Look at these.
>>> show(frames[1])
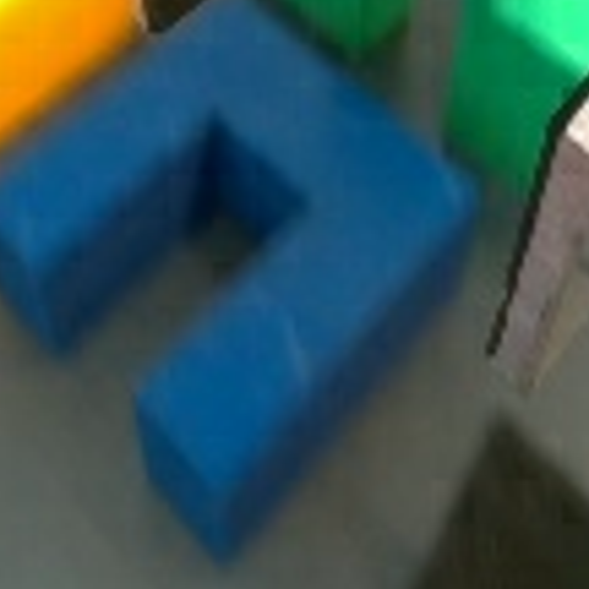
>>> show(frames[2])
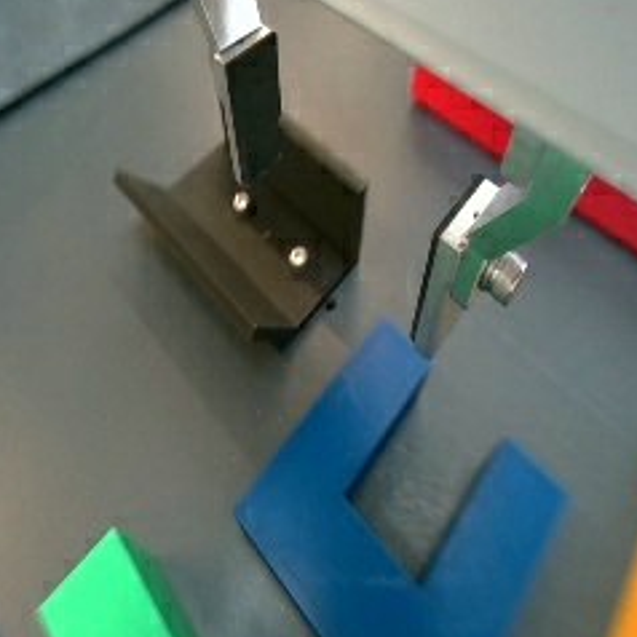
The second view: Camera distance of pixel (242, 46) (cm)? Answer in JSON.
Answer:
{"answer_cm": 15.1}
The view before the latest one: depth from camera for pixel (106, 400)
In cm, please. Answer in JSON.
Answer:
{"answer_cm": 23.6}
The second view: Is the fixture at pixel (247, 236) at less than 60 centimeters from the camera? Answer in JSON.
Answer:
{"answer": true}
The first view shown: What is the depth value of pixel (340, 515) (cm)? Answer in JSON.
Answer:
{"answer_cm": 22.1}
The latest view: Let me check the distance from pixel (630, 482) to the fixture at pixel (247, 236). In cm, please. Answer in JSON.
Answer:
{"answer_cm": 22.8}
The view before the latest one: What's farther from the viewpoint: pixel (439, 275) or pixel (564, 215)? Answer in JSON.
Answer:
{"answer": "pixel (439, 275)"}
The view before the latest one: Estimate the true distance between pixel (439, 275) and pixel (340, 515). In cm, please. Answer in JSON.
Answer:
{"answer_cm": 5.9}
